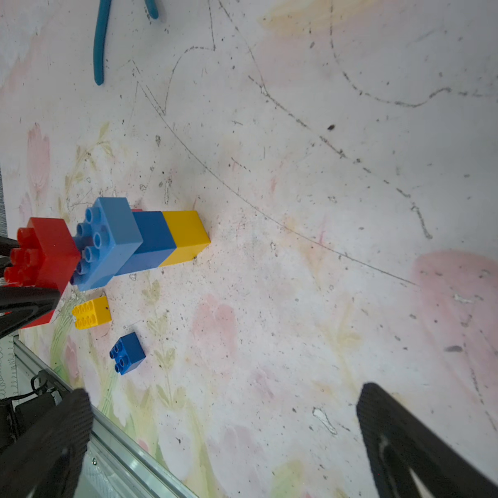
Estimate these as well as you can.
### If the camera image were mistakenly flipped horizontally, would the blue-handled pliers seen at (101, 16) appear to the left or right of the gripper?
right

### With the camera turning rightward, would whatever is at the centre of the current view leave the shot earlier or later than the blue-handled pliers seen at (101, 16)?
later

